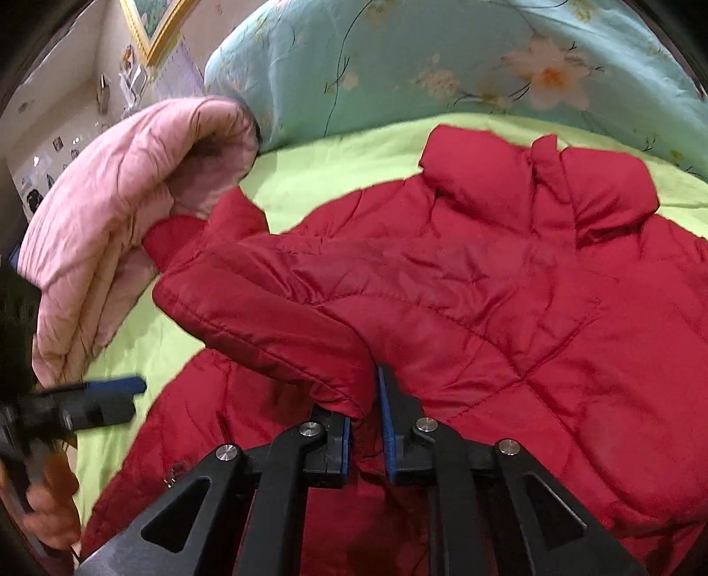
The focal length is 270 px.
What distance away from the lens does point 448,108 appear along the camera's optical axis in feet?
0.935

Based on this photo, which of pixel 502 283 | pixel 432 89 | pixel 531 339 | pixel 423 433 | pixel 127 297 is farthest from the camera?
pixel 127 297

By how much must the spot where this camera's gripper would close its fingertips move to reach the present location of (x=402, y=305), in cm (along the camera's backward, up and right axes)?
(-1.6, 3.5, 2.2)

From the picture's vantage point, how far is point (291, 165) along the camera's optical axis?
435 millimetres

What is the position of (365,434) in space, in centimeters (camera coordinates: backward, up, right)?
(-10.6, -5.5, 0.3)

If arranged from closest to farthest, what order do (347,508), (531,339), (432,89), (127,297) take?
(347,508), (531,339), (432,89), (127,297)

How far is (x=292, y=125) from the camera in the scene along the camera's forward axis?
1.398 feet

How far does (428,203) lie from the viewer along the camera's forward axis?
232 millimetres

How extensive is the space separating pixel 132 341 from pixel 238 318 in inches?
16.05

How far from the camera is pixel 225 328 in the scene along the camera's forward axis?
8.6 cm

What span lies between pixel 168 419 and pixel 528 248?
30.1 cm

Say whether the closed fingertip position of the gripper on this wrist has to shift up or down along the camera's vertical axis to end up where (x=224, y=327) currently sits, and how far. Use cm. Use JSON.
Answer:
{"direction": "up", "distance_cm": 2.8}

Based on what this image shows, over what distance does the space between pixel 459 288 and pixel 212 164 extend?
595 mm

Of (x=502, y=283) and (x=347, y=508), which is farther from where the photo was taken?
(x=502, y=283)

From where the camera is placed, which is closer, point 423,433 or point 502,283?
point 423,433

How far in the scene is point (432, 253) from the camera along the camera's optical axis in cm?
16.6

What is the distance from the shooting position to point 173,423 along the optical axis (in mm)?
163

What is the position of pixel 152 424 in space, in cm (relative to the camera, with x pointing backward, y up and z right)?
(-16.6, -10.3, -17.6)

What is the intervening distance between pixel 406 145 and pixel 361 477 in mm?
369

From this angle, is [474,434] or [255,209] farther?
[255,209]

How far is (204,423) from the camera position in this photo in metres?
0.156

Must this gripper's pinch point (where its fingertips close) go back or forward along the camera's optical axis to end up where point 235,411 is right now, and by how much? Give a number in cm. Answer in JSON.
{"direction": "forward", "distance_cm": 2.4}

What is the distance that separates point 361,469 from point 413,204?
0.213 meters

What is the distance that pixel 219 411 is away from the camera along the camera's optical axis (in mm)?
159

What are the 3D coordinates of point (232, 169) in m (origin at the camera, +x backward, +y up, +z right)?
(-0.508, 0.296, -0.279)

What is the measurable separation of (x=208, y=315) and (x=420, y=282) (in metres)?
0.114

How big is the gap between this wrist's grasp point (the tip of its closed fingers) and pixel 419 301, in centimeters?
5.5
